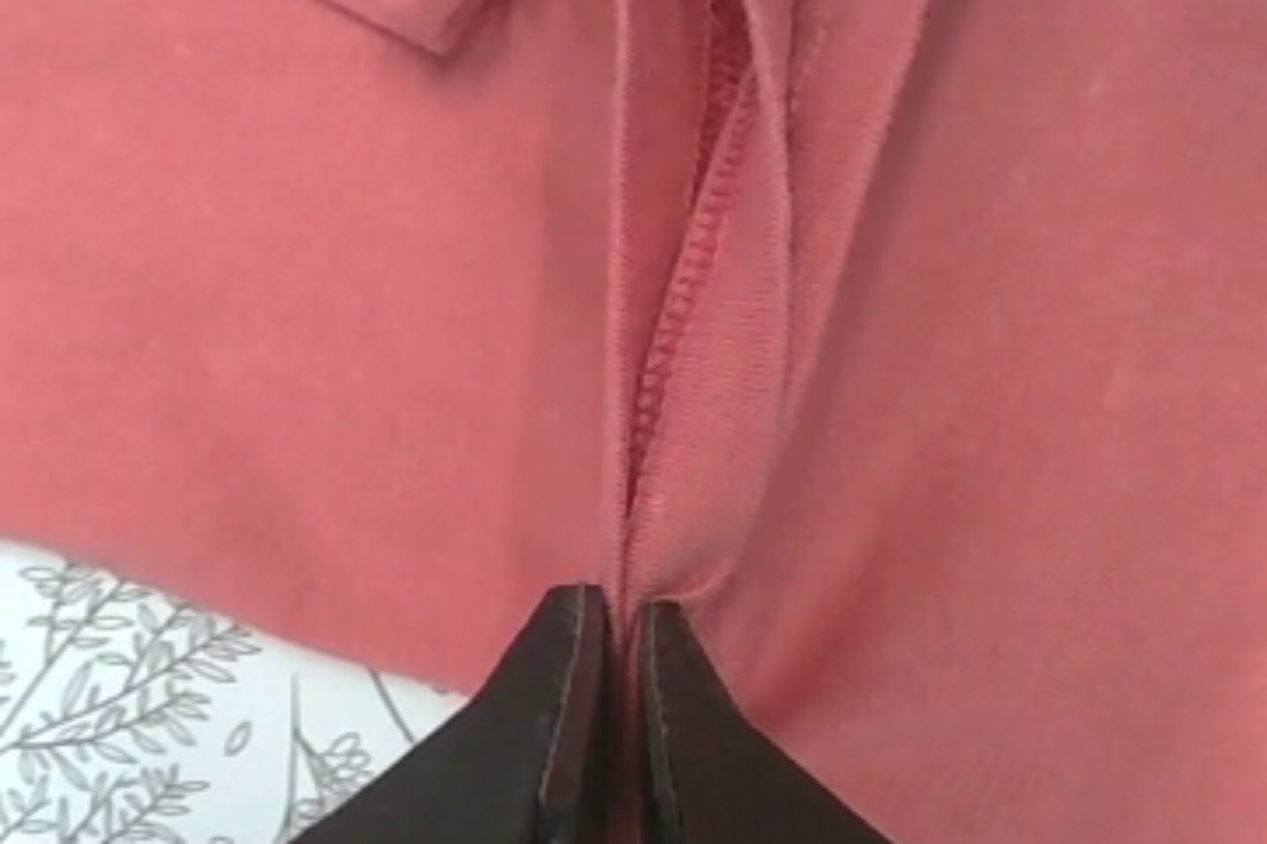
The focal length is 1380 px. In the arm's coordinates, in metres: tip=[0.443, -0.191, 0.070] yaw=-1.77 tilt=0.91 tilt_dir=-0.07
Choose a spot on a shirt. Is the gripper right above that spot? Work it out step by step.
Shirt: pixel (1219, 309)
Going straight down, the gripper lands at: (675, 594)
Error right in the picture ≈ 0.073 m
Error up in the picture ≈ 0.038 m
Picture right, in the arm's axes = (cos(yaw), sin(yaw)) = (cos(-1.77), sin(-1.77)) = (-0.198, -0.980)
Picture up, in the arm's axes = (-sin(yaw), cos(yaw)) = (0.980, -0.198)
Move = error right · picture right + error up · picture up = 0.073 · (-0.198, -0.980) + 0.038 · (0.980, -0.198) = (0.023, -0.079) m
Target = tip + move = (0.443, -0.191) + (0.023, -0.079) = (0.466, -0.270) m
Length of the move = √(0.023² + (-0.079)²) = 0.082 m
Lined up (within 0.02 m)? 0.082 ≥ 0.02, so no
